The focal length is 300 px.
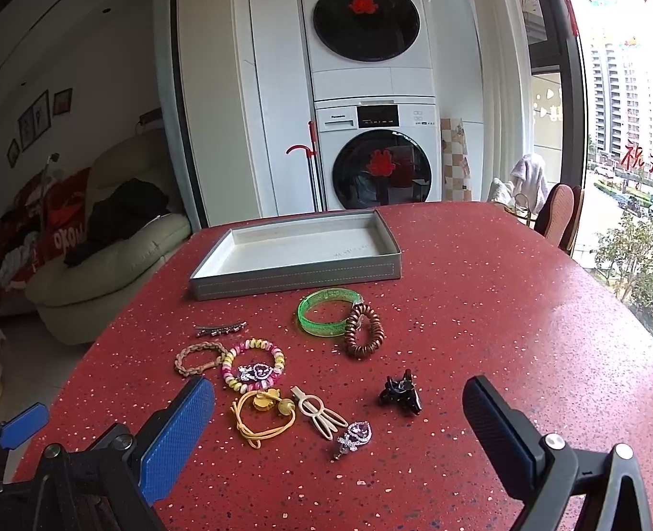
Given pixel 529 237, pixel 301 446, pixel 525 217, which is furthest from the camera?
pixel 525 217

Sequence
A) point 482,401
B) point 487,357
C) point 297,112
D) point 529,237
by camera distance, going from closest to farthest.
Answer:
1. point 482,401
2. point 487,357
3. point 529,237
4. point 297,112

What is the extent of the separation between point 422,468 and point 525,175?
3.400 ft

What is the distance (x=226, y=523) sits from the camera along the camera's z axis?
12.9cm

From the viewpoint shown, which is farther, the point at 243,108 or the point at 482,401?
the point at 243,108

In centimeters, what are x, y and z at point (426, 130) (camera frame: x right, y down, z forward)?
(47.9, -67.6, 128.9)

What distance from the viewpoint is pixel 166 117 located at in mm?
1050

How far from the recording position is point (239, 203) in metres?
1.217

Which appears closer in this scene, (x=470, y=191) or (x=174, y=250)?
(x=174, y=250)

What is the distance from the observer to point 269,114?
4.335 feet

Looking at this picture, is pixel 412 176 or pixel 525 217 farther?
pixel 412 176

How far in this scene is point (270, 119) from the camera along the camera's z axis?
1.330 m

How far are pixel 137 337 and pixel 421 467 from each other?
376mm

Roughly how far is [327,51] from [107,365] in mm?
1458

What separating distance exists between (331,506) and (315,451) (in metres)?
0.046

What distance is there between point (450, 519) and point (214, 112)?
1324mm

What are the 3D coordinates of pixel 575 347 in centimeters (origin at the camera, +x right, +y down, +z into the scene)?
(25.8, 7.7, 21.5)

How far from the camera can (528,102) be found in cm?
88.3

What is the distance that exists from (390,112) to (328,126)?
30.5cm

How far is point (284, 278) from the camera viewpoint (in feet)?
1.245

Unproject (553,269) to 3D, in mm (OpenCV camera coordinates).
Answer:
(342, -3, 350)

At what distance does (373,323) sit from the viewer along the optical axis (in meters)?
0.292

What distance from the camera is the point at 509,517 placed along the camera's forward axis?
104 mm
